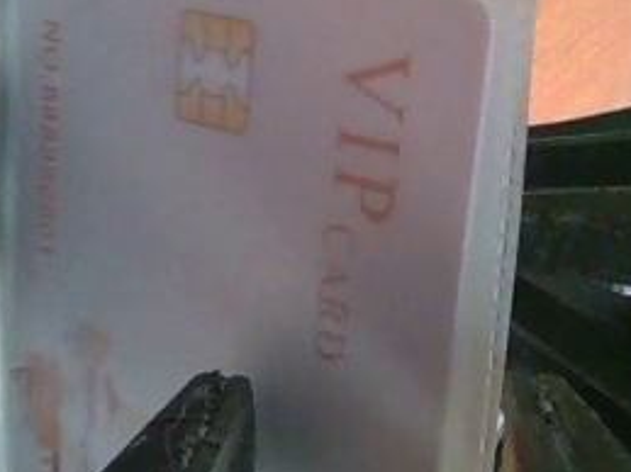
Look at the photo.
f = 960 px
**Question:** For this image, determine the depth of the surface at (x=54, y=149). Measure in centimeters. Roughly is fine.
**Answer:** It's roughly 10 centimeters from the lens.

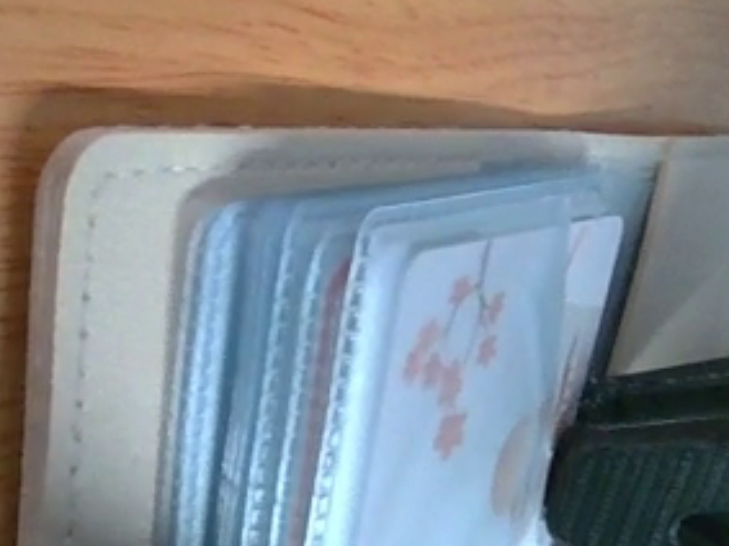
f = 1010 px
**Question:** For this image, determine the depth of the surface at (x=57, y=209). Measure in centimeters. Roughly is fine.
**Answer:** It's roughly 7 centimeters from the lens.

